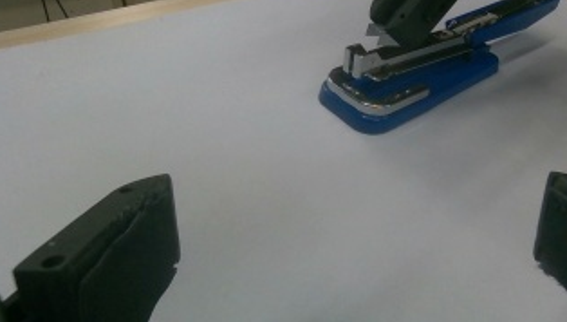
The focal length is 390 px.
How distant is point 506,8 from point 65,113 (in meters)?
0.31

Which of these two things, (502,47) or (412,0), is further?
(502,47)

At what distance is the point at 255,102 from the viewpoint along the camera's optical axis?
255 mm

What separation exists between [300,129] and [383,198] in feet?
0.23

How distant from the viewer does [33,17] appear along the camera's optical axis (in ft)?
3.95

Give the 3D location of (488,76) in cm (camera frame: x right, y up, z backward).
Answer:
(14.7, 6.0, -26.8)

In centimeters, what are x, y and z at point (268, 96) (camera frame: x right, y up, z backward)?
(-0.9, 4.2, -25.9)

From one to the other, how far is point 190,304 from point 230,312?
16mm

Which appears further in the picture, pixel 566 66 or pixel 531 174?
pixel 566 66

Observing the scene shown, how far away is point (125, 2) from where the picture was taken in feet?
4.45

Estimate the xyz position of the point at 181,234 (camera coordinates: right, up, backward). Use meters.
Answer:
(-0.045, -0.033, -0.177)

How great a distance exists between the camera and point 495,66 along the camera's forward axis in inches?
10.50

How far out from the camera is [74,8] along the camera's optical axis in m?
1.27

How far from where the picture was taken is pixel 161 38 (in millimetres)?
326

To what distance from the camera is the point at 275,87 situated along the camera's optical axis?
0.27 meters

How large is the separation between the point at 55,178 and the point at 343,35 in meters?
0.23

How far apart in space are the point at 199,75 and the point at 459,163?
184 mm

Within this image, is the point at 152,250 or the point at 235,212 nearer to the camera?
the point at 152,250

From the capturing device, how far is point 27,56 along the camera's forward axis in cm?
30.8

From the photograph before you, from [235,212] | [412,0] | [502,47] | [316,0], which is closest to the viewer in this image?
[235,212]

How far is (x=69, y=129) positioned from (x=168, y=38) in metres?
0.12

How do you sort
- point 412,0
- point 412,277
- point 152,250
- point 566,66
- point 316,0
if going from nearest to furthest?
1. point 152,250
2. point 412,277
3. point 412,0
4. point 566,66
5. point 316,0

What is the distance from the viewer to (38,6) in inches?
47.18
